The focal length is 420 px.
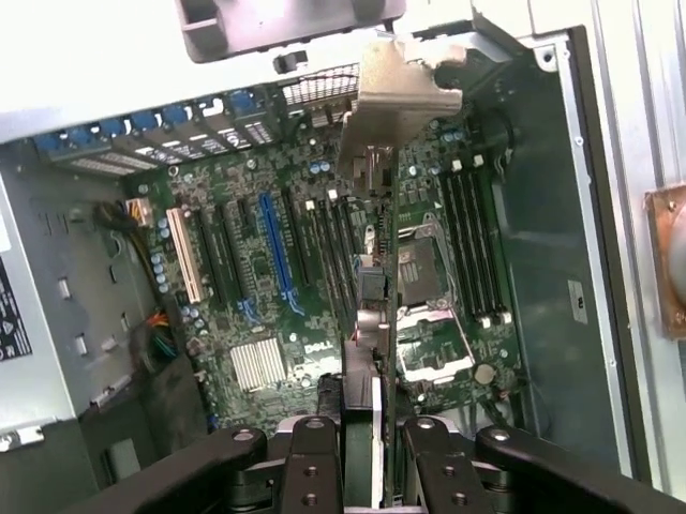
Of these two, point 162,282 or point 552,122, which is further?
point 162,282

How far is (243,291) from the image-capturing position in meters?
0.390

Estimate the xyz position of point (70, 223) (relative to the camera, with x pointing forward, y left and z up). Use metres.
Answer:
(0.289, 0.188, 0.027)

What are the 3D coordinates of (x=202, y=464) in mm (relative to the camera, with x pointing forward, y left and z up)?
(87, 29, -42)

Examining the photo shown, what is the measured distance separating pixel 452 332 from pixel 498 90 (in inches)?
8.51

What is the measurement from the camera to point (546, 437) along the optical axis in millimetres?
396

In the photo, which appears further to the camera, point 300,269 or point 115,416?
point 300,269

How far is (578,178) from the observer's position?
0.809ft

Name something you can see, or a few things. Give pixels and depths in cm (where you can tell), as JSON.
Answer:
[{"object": "green motherboard", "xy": [213, 321], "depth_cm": 39.3}, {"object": "gpu", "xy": [371, 321]}]

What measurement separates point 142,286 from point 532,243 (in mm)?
334

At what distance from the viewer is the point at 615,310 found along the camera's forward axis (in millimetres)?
254

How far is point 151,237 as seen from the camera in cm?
38.4

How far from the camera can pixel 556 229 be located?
0.287m

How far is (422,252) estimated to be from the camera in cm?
39.4

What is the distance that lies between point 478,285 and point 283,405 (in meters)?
0.219

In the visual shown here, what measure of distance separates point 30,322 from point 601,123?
351 millimetres

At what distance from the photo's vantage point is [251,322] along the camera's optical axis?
394 mm

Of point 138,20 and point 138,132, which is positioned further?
point 138,20
